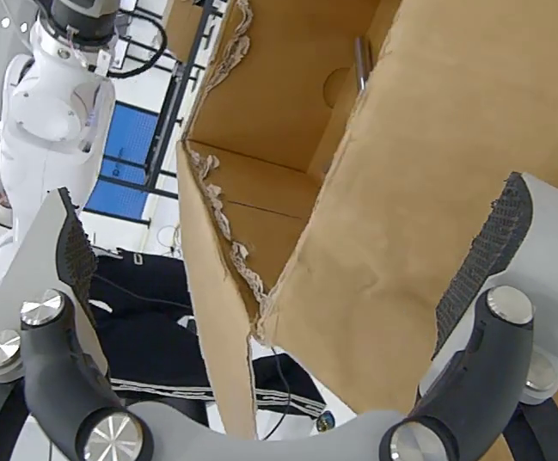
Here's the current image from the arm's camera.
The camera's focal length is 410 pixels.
Any idea how far the point at <96, 24> is from the point at <396, 43> (centimeters)? A rough figure will do.
32cm
Can you measure the point at <358, 181> to the point at <283, 46> (centimeters)? A rough figure will do.
31cm
What's the depth of the point at <197, 137> in this frame (centimeters)? A rough figure will do.
44cm
Measured from the camera, is the point at <276, 92> farther than the point at <358, 181>?
yes
depth from camera for the point at <283, 46>
Report lengths in centimeters. A rough figure will do.
42cm
Find the depth of the point at <425, 34>. Report lengths in centimeters. A rough figure will do.
14cm
I'd like the distance from the camera to the point at <96, 24>. Report lengths in centimeters. A rough figure will do.
35cm
